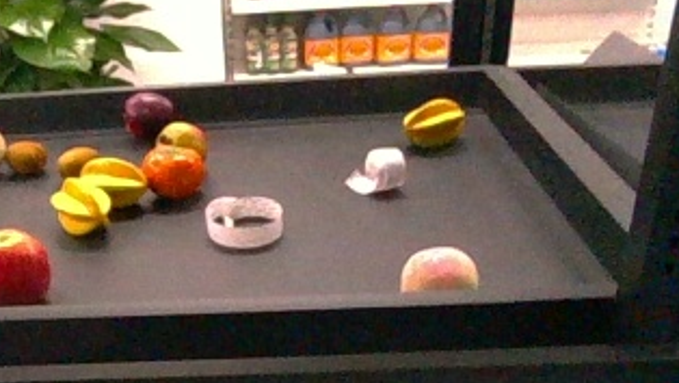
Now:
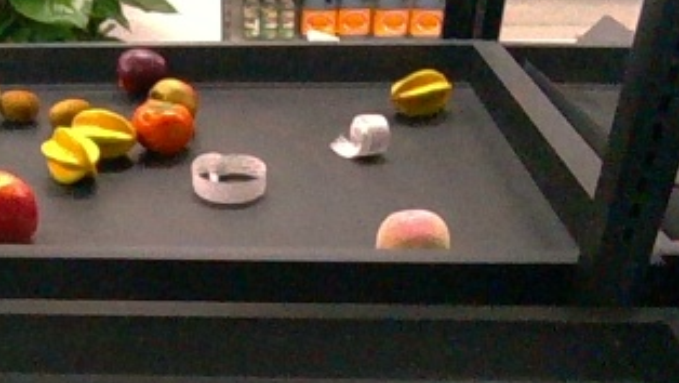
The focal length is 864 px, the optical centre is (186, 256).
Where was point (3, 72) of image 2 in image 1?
[8, 123]
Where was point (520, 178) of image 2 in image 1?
[544, 207]
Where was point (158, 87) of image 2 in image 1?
[167, 131]
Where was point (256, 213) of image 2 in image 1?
[274, 257]
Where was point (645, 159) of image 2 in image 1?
out of view
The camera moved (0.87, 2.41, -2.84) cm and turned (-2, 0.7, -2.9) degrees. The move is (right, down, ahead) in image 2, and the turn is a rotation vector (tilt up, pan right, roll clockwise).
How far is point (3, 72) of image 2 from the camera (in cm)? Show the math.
Same point in image 1: (8, 123)
Lens distortion: small
Corrected for the turn = (8, 123) rotated by (2, -0.7, 2.9) degrees = (4, 82)
Disparity in y = 82 − 72 = 10 px
Pixels from centre = 82 − 256 = -174 px
Depth = (focal length × move down − pixels from centre × move ahead) ÷ disparity = (864 × 2.41 − (-174) × (-2.84)) ÷ 10 = (2082.24 − 494.16) ÷ 10 = 1588.08 ÷ 10 = 158.8 cm
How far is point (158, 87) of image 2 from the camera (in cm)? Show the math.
Same point in image 1: (167, 131)
Lens distortion: small
Corrected for the turn = (167, 131) rotated by (2, -0.7, 2.9) degrees = (163, 99)
Disparity in y = 99 − 87 = 12 px
Pixels from centre = 99 − 256 = -157 px
Depth = (focal length × move down − pixels from centre × move ahead) ÷ disparity = (864 × 2.41 − (-157) × (-2.84)) ÷ 12 = (2082.24 − 445.88) ÷ 12 = 1636.36 ÷ 12 = 136.4 cm
